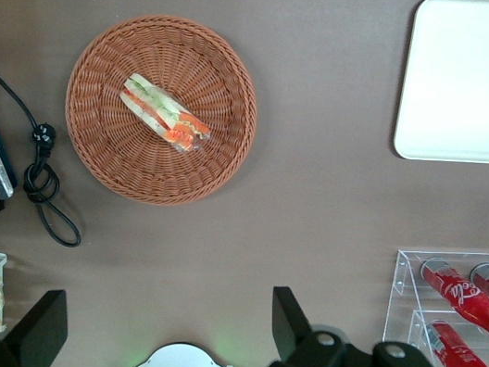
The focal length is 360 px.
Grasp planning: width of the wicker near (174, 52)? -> 29.4 centimetres
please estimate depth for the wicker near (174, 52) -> 57.2 centimetres
